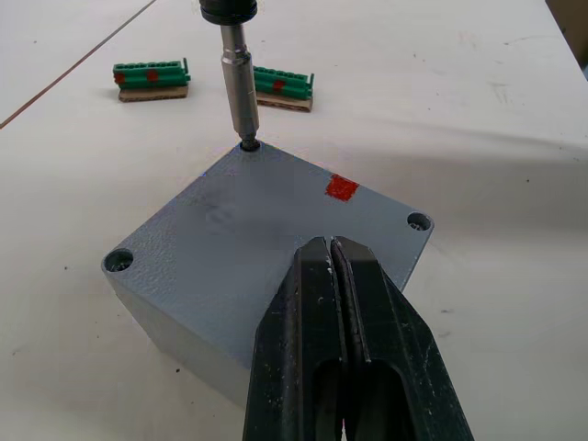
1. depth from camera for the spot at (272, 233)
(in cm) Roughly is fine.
Maybe 11 cm.
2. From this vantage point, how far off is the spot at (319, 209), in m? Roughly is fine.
The camera is 0.11 m from the spot at (319, 209).
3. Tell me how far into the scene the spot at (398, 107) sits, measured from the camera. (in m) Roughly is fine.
0.25 m.
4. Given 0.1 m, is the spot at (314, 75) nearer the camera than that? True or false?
False.
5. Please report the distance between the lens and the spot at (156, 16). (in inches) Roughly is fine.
Looks like 12 in.
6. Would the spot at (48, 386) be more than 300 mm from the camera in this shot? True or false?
False.
